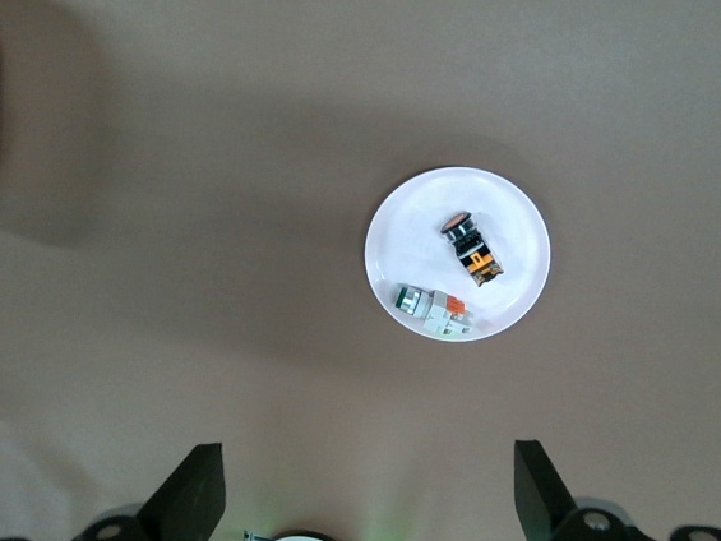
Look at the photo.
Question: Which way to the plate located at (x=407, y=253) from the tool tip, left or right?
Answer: right

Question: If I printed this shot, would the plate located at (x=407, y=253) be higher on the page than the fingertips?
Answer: yes

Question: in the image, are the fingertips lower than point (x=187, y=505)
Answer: no

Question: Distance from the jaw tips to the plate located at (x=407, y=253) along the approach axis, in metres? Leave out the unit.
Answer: 0.354

